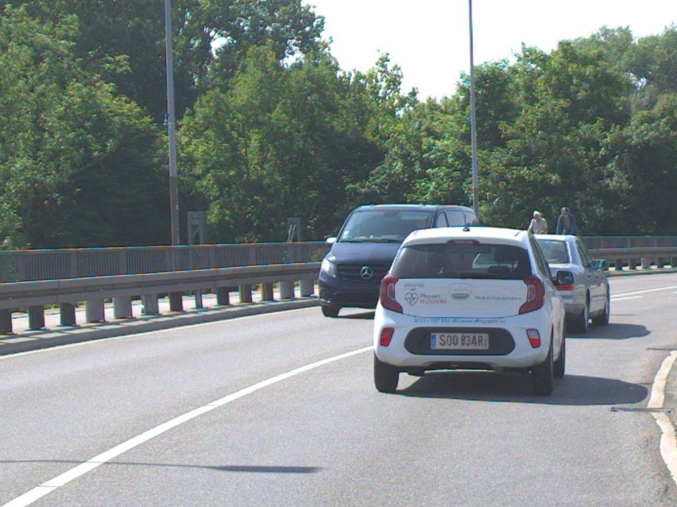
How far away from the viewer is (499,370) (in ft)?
65.0

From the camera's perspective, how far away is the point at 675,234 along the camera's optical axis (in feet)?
258

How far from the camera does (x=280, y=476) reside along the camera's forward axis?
534 inches

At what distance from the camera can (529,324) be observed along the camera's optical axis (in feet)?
64.1

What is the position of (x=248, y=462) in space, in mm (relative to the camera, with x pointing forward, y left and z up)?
(14327, 565, -1298)

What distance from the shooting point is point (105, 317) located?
32.8 m

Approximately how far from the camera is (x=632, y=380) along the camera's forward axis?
870 inches

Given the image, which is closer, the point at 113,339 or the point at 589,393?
the point at 589,393

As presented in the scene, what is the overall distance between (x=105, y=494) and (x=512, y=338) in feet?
24.5

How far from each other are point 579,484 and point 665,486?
57cm

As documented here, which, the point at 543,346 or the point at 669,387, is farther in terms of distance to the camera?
the point at 669,387

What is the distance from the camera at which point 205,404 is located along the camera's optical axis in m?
18.7

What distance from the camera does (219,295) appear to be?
37942 mm

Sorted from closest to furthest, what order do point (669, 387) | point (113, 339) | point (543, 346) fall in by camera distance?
point (543, 346)
point (669, 387)
point (113, 339)

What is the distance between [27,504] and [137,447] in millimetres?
3046

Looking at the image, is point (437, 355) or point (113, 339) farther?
point (113, 339)

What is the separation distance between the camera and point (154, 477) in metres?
13.3

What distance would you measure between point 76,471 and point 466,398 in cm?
662

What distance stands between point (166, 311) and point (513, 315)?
1604 centimetres

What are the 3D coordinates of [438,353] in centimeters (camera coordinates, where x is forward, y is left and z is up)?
(1957, -86, -85)

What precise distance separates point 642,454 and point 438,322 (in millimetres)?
4704

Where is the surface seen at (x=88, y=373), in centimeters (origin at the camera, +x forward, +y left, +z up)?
(2216, 242, -116)

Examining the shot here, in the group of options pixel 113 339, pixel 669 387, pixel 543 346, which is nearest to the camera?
pixel 543 346
